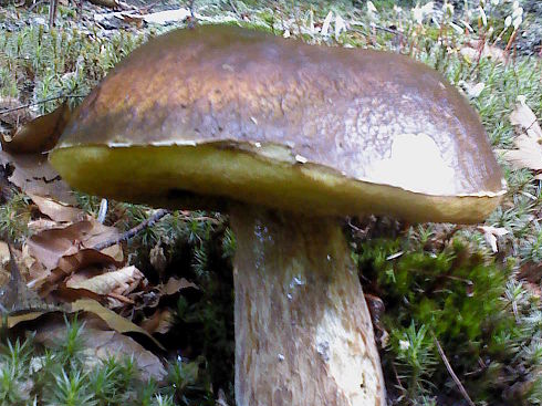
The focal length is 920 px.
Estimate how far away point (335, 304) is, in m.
0.35
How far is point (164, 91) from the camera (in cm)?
28.4
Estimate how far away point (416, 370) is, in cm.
37.0
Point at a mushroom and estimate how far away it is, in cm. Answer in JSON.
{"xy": [287, 198], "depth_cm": 30.9}
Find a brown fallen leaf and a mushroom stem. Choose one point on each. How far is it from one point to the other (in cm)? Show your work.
Brown fallen leaf: at (72, 243), depth ≈ 42.2 cm
Mushroom stem: at (303, 340), depth ≈ 34.9 cm
Difference across the image ≈ 11.2 cm
Depth difference = 42.2 - 34.9 = 7.3 cm
Total distance = sqrt(difference across the image^2 + depth difference^2) = sqrt(11.2^2 + 7.3^2) = 13.4 cm
